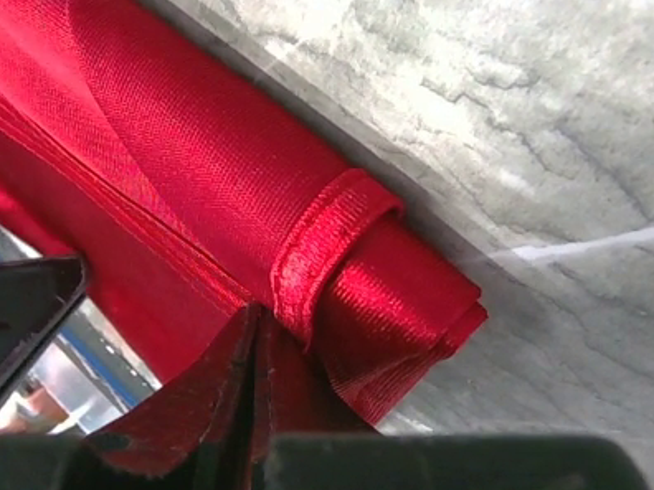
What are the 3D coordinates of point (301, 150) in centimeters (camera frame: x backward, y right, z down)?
(-9.9, -0.4, -1.4)

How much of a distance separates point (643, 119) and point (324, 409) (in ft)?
0.17

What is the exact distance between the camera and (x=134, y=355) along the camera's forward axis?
30.4 cm

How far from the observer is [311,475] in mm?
33

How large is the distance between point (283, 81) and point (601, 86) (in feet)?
0.16

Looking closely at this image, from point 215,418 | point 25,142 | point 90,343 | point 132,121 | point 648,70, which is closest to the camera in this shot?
point 648,70

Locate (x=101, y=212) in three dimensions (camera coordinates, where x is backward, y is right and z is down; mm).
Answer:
(-186, -66, -10)

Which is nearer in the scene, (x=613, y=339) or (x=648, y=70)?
(x=648, y=70)

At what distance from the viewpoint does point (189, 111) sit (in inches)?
4.03

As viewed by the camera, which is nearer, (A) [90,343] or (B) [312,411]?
(B) [312,411]

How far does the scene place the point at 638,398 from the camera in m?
0.09

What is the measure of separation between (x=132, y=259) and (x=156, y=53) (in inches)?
4.08

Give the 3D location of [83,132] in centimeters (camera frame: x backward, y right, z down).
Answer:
(-13.5, -5.2, -2.4)

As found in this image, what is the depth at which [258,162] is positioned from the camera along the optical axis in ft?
0.33

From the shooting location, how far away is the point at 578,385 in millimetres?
97

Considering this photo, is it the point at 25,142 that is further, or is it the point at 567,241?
the point at 25,142

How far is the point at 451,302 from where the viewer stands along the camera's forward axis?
0.09m

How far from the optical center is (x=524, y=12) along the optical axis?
66mm

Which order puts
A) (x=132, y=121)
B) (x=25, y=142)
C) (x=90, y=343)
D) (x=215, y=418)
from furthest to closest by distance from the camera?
(x=90, y=343)
(x=25, y=142)
(x=132, y=121)
(x=215, y=418)

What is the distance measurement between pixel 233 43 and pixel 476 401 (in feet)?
0.25

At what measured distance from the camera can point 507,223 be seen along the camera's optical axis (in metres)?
0.09

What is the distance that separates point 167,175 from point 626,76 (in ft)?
0.24

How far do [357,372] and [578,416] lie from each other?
0.04 m
